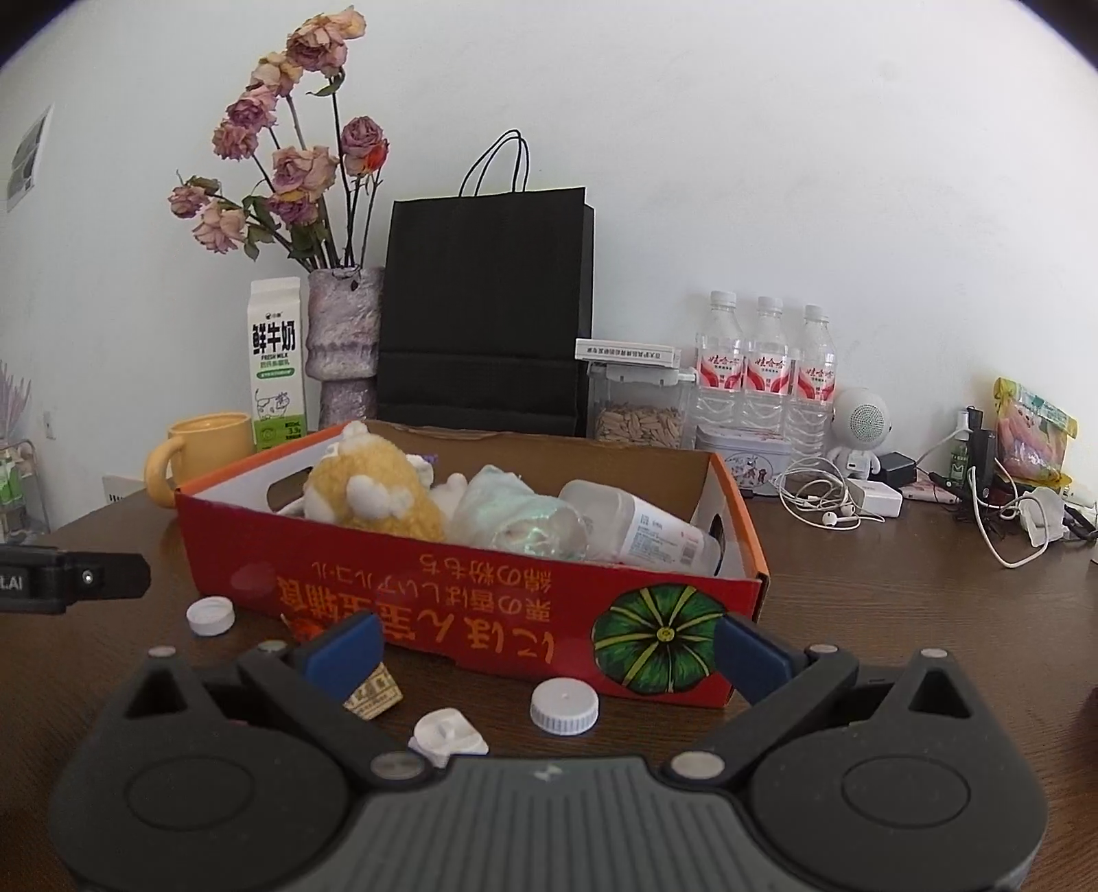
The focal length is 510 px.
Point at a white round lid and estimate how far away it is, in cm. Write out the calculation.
Location: (562, 704)
Edges: (530, 706), (598, 706)
Apparent size = 598 - 530 = 68 px
Physical size ≈ 2.9 cm
Depth = focal length × physical size / apparent size = 510 × 2.9 / 68 = 21.8 cm
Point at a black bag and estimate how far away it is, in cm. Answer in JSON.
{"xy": [486, 296], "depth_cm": 55.0}
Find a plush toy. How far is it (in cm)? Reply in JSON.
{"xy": [371, 487], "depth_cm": 22.1}
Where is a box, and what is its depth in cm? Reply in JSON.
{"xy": [493, 611], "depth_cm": 21.8}
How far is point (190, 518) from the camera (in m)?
0.249
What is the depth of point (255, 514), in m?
0.230
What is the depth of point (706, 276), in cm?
59.3
